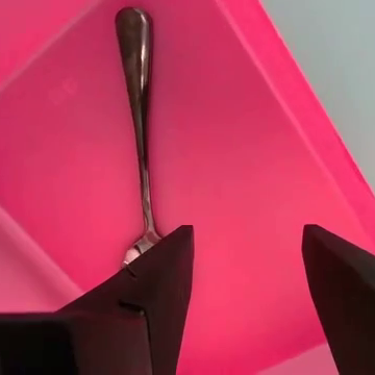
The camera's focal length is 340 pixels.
1. Is the dark metal spoon at (140, 116) rightward of where the gripper currently is?
A: No B: Yes
A
2. Question for the scene: gripper goes 2 inches ahead in its facing direction — is the pink tray at (237, 125) still beyond it?
A: Yes B: No
A
3. Say the depth of the dark metal spoon at (140, 116).
A: 7 inches B: 61 inches C: 14 inches D: 29 inches
A
4. Please state the horizontal and vertical adjustment that aligns the gripper's axis with the pink tray at (237, 125).
A: left by 0 inches and up by 1 inch B: left by 0 inches and down by 1 inch
A
